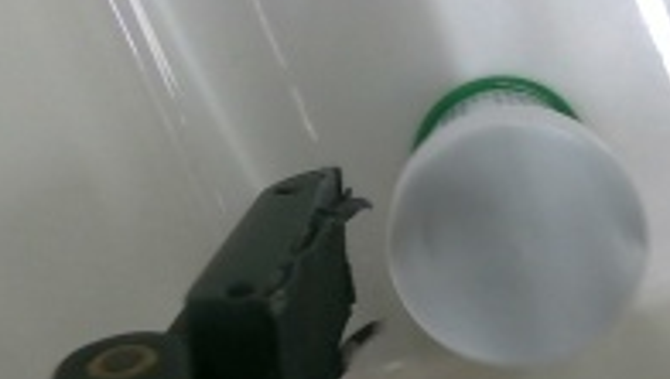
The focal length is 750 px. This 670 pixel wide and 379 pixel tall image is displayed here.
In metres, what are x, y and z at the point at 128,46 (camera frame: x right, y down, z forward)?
(-0.044, -0.031, 0.173)

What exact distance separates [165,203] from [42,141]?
32mm

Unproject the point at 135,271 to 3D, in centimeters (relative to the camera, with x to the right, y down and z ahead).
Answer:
(-4.1, 1.7, 16.6)

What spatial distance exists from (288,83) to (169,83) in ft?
0.087

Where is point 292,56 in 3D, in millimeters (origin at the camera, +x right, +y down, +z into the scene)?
(-9, -29, 168)

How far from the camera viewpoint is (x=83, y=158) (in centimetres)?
16.0

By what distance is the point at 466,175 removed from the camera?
0.117 m

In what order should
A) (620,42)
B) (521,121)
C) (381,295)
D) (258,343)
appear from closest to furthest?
(258,343) < (521,121) < (620,42) < (381,295)

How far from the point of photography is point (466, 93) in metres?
0.160

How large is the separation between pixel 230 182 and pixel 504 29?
0.072 metres

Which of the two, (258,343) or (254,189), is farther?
(254,189)

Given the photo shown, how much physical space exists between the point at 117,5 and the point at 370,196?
68mm

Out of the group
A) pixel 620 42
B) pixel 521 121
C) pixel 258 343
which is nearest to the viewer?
pixel 258 343

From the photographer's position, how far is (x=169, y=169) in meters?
0.177

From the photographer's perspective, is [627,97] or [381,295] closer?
[627,97]

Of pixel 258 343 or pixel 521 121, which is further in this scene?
pixel 521 121

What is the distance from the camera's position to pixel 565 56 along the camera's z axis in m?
0.156

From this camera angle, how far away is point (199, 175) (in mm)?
179

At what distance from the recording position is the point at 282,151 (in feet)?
0.572

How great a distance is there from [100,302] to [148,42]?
5.7 cm

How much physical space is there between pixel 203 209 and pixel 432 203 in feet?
0.251

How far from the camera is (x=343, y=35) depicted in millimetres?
165

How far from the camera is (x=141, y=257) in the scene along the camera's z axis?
0.170 metres
